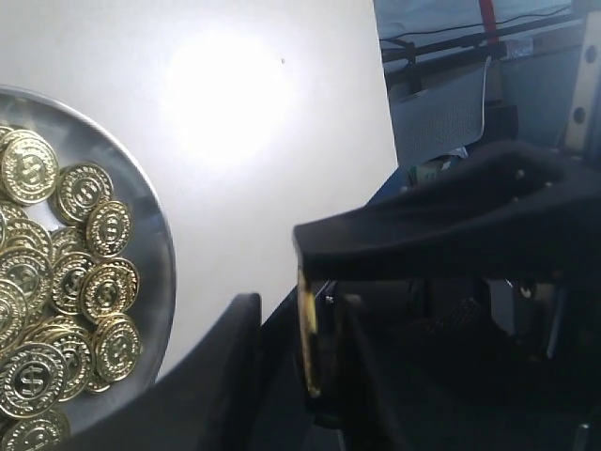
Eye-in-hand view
The camera sees the spot at pixel 79,281 at a depth of 265 millimetres.
The distance between the lens and the spot at pixel 458,405 is 71 millimetres.
Measured from the camera, the spot at pixel 423,405 is 71 millimetres away.
The spot at pixel 461,416 is at a depth of 68 millimetres.
The spot at pixel 328,185 has a depth from the camera of 583 millimetres.
In the comparison between the spot at pixel 202,386 and the spot at pixel 478,93, the closer to the camera is the spot at pixel 202,386.
Measured in 3D, the distance from the spot at pixel 202,386 to the spot at pixel 478,93 is 1347 millimetres.
The 3D distance between the spot at pixel 458,405 and the spot at pixel 328,185 comes to 514 millimetres.
